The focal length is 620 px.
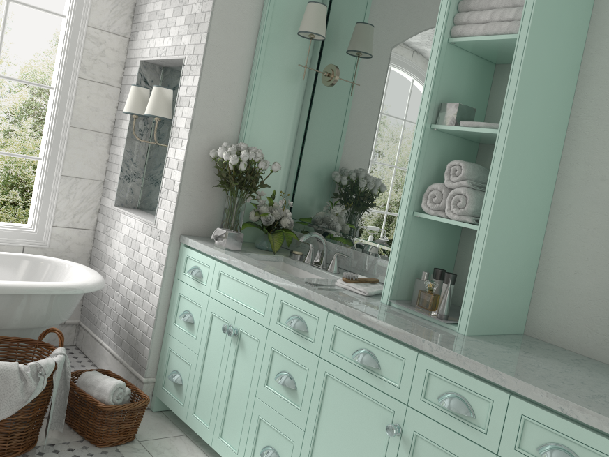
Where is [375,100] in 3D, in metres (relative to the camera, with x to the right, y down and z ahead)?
(0.43, -0.78, 3.71)

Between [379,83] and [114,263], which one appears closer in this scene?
[379,83]

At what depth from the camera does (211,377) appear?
3503 millimetres

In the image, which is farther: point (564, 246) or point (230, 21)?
point (230, 21)

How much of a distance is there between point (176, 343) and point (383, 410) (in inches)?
67.4

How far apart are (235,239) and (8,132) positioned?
22.1 ft

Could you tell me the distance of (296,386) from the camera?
294 centimetres

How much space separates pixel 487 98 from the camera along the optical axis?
10.1 ft

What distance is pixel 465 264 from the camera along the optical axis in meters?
3.12

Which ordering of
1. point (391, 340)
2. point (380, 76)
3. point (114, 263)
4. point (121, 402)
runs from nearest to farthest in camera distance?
point (391, 340) < point (121, 402) < point (380, 76) < point (114, 263)

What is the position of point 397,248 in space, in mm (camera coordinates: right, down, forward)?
(434, 94, 2898)

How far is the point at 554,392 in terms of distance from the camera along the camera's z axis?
1987 mm

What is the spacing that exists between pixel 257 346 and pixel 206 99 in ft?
5.22

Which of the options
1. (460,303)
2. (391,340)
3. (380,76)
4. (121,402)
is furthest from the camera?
(380,76)

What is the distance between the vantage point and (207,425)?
348 cm

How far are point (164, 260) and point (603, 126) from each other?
258 cm

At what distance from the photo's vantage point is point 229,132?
157 inches

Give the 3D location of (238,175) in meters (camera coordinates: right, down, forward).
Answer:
(-0.41, -0.33, 3.84)

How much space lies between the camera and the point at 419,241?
2968 mm

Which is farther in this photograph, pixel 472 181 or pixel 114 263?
pixel 114 263

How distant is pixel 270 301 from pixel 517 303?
1.19 m

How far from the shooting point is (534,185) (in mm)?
2684

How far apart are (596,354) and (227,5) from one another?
2834mm
